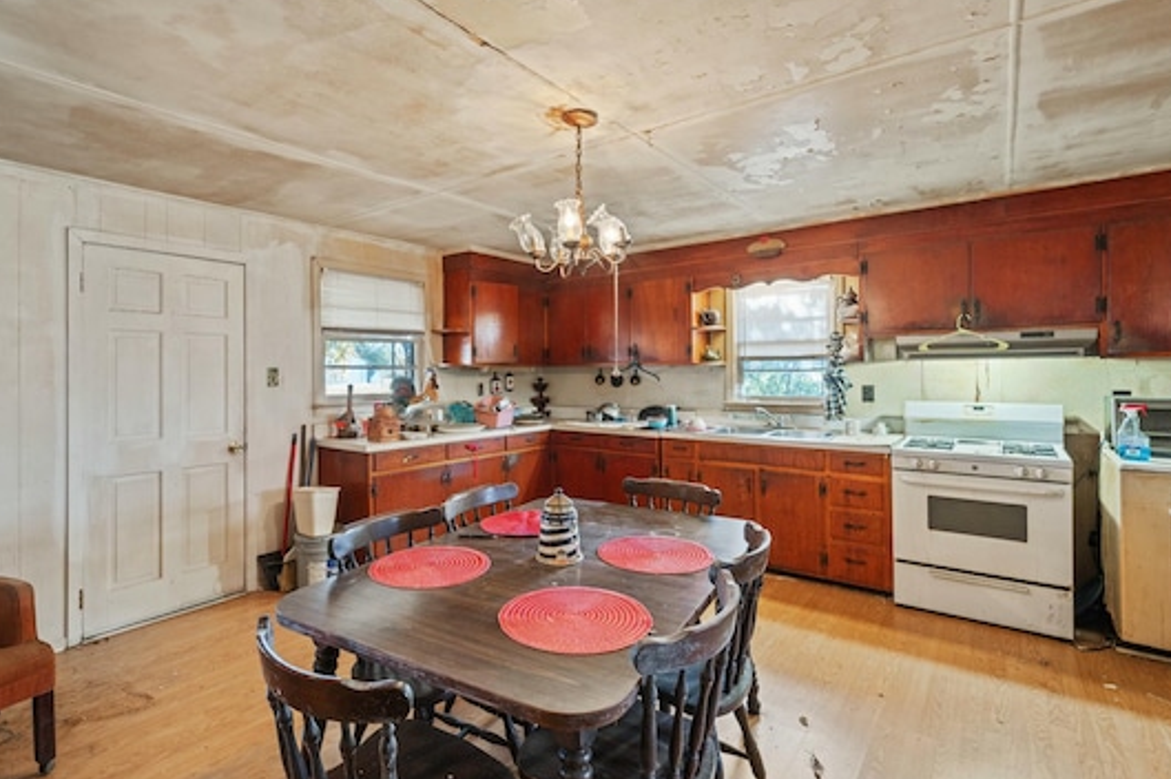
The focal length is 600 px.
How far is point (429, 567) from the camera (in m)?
1.944
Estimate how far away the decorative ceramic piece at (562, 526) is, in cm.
198.5
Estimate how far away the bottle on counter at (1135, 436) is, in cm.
296.9
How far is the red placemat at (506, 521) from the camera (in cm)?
244.1
